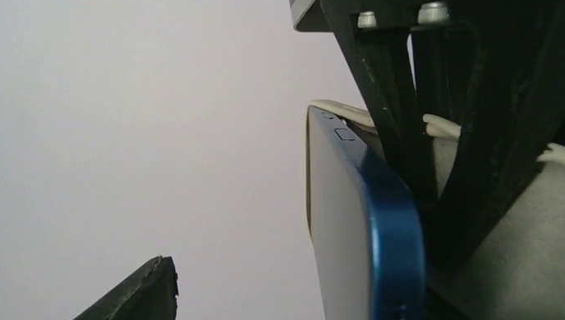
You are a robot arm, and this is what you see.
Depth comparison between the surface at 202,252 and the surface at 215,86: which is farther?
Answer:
The surface at 202,252.
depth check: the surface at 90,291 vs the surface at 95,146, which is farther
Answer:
The surface at 90,291.
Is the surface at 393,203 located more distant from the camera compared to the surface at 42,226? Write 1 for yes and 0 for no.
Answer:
0
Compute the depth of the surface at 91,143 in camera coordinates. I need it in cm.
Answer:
45.9 centimeters.
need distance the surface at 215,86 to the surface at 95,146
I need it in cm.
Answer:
19.1 centimeters.
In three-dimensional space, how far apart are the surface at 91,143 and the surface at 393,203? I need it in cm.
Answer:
48.2 centimeters.
